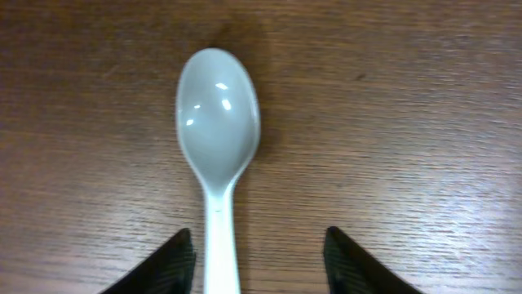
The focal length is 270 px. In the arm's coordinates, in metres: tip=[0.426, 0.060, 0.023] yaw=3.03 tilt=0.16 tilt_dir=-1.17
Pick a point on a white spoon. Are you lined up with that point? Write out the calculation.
White spoon: pixel (218, 122)
Spot straight below the gripper: (265, 198)
Error right in the image ≈ -0.017 m
Error up in the image ≈ 0.038 m
Image right, in the arm's axes = (cos(yaw), sin(yaw)) = (cos(3.03), sin(3.03)) = (-0.994, 0.111)
Image up, in the arm's axes = (-sin(yaw), cos(yaw)) = (-0.111, -0.994)
Move = error right × image right + error up × image up = -0.017 × (-0.994, 0.111) + 0.038 × (-0.111, -0.994) = (0.013, -0.040) m
New position = tip + move = (0.426, 0.060) + (0.013, -0.040) = (0.439, 0.020) m
Length of the move = √(0.013² + (-0.040)²) = 0.042 m
Lined up (within 0.02 m)? 0.042 ≥ 0.02, so no
